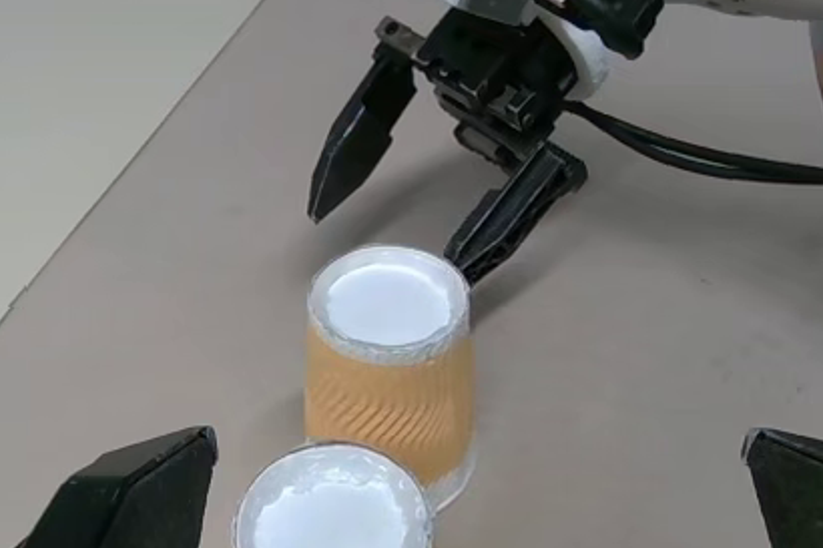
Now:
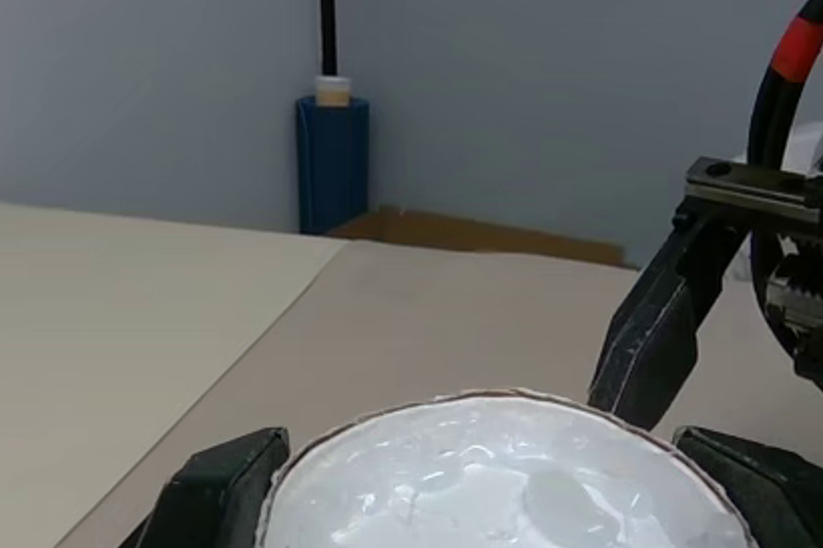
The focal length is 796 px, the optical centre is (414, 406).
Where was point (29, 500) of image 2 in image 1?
[46, 197]
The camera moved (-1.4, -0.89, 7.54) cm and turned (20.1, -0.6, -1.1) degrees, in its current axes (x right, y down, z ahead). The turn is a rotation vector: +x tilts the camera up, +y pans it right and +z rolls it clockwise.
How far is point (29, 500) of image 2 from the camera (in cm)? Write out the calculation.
In image 1: (46, 197)
Lens distortion: small
With the camera's turn undone = (46, 197) rotated by (-20.1, 0.6, 1.1) degrees = (68, 475)
Shift in x = 68 - 29 = 39 px
Pixels from centre = 68 - 414 = -346 px
Depth = (focal length · move right - pixels from centre · move ahead) / shift = (796 · (-1.4) - (-346) · 7.54) / 39 = (-1114.4 - (-2608.84)) / 39 = 1494.44 / 39 = 38.3 cm
